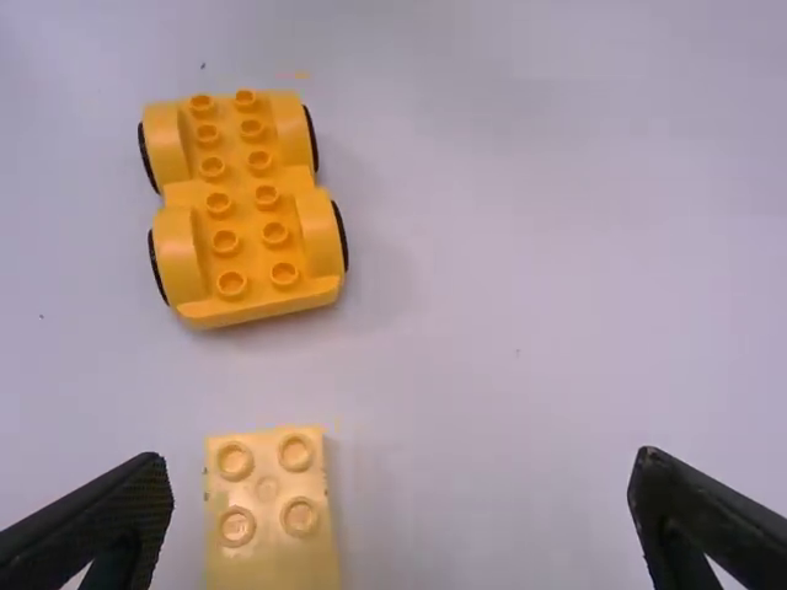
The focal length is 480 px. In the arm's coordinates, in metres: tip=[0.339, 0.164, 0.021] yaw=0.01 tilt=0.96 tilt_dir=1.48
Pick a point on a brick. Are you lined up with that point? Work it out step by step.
Brick: at (268, 515)
Where the gripper would land if it went straight down: (371, 508)
Gap right in the picture: about -0.029 m
Gap up in the picture: about -0.004 m
Picture right, in the arm's axes = (cos(yaw), sin(yaw)) = (cos(0.01), sin(0.01)) = (1.000, 0.010)
Picture up, in the arm's axes = (-sin(yaw), cos(yaw)) = (-0.010, 1.000)
Move = gap right * picture right + gap up * picture up = -0.029 * (1.000, 0.010) + (-0.004) * (-0.010, 1.000) = (-0.029, -0.004) m
Target = tip + move = (0.339, 0.164) + (-0.029, -0.004) = (0.310, 0.160) m
Distance to move = sqrt((-0.029)^2 + (-0.004)^2) = 0.029 m
Lined up (within 0.02 m)? 0.029 >= 0.02, so no
